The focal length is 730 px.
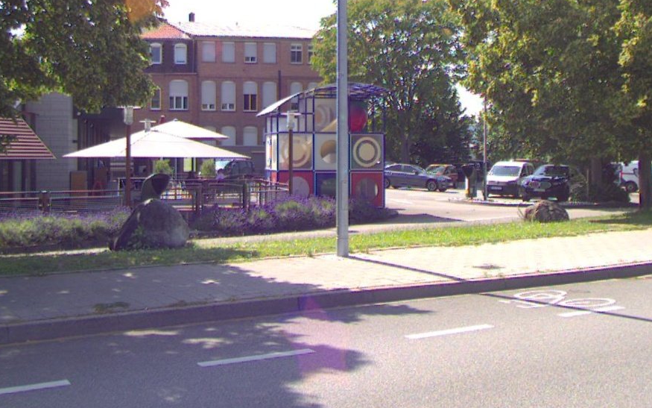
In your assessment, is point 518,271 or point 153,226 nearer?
point 518,271

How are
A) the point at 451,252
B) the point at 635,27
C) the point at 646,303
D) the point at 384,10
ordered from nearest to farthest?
the point at 646,303
the point at 451,252
the point at 635,27
the point at 384,10

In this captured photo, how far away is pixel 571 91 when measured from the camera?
18.8 m

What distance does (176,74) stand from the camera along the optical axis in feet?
227

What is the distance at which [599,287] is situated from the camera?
9106 millimetres

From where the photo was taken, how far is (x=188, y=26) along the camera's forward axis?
70603mm

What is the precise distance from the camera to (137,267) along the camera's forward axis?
8.77m

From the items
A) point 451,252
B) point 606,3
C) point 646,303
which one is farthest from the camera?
point 606,3

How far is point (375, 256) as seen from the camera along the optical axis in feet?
33.8

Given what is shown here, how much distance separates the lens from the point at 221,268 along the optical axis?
9003 millimetres

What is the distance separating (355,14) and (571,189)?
92.9 feet

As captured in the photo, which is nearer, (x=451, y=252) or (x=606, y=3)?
(x=451, y=252)

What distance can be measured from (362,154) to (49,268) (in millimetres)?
16799

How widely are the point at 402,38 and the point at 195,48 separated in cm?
2403

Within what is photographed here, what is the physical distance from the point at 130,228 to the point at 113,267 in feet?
8.16

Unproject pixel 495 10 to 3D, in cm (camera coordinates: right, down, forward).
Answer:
(474, -523, 2077)

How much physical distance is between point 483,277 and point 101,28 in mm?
6259

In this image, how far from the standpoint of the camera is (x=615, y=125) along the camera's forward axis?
1888 cm

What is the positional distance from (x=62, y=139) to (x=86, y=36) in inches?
601

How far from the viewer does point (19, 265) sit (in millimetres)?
8530

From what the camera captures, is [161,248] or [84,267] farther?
[161,248]

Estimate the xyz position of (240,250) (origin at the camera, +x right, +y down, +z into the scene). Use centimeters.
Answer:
(-121, 62, 1027)

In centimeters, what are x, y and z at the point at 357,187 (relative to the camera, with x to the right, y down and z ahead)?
(103, -57, 2578)
